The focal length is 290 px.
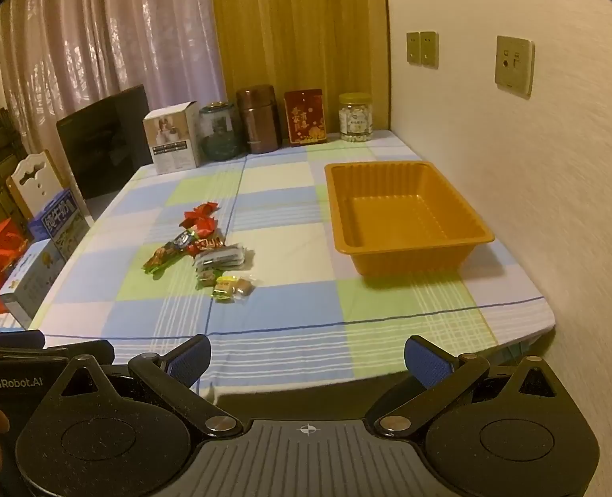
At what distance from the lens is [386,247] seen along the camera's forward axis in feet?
1.132

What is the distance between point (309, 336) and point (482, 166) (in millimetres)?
423

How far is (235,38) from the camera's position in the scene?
0.698 meters

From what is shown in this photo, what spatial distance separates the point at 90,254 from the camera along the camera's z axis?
20.53 inches

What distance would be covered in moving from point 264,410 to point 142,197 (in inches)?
25.20

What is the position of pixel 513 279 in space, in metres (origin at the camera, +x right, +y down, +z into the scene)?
(0.305, 0.041, 0.362)

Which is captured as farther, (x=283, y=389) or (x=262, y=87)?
(x=262, y=87)

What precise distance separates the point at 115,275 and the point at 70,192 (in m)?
0.788

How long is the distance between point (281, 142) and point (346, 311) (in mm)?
644

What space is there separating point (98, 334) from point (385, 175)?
0.567m

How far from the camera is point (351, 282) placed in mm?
396

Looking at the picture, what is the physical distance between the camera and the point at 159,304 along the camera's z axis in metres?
0.396

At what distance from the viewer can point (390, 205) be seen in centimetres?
54.0

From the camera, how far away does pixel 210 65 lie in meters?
1.385

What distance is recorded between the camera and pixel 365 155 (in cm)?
75.3

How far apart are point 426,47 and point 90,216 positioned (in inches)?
52.93

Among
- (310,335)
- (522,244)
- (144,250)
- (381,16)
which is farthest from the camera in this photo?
(381,16)

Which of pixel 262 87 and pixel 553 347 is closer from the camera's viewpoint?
pixel 553 347

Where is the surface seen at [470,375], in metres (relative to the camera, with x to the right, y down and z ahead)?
(0.047, 0.035, 0.070)

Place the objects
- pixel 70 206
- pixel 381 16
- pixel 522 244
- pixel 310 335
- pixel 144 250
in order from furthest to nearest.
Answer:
pixel 70 206
pixel 381 16
pixel 144 250
pixel 522 244
pixel 310 335

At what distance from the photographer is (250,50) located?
72.9cm

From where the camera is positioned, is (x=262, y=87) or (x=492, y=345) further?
(x=262, y=87)

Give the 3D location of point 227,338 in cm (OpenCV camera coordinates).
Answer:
(-9.5, 10.7, 34.1)
